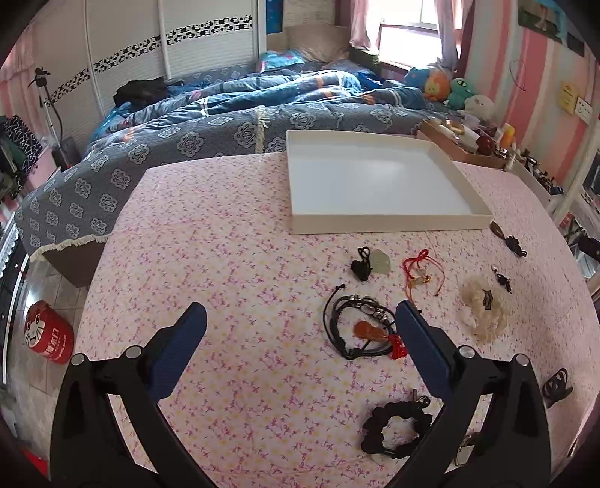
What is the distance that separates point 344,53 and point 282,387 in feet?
8.343

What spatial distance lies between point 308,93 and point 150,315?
1.265 meters

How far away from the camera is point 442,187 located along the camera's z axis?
36.7cm

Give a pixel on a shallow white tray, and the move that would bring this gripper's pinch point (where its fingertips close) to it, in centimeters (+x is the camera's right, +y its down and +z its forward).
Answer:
(390, 222), offset (11.3, -5.7, 14.3)

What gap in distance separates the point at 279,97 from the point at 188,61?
1575 mm

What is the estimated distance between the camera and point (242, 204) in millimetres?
320

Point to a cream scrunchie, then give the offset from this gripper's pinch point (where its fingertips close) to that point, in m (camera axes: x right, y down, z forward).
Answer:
[483,307], offset (0.221, 0.047, 0.074)

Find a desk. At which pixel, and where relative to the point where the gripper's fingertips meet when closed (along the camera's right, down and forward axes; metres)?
(224, 262), offset (-0.086, -0.008, 0.126)

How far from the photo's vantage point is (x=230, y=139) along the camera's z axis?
608 mm

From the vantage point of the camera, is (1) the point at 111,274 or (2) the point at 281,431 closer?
(2) the point at 281,431

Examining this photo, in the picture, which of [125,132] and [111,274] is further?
[125,132]

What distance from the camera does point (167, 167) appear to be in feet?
1.278

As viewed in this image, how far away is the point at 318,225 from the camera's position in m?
0.271

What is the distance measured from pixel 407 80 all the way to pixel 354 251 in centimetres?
152.0

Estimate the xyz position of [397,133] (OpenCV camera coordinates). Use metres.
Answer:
(0.343, -0.372, 0.704)

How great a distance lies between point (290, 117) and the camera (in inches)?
24.61

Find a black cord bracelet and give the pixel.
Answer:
[352, 326]

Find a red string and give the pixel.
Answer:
[419,270]

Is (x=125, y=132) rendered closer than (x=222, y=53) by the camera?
Yes

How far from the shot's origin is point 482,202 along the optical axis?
30.1cm

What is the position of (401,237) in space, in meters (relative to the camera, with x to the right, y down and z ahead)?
(0.135, -0.003, 0.288)

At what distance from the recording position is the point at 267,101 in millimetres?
1059
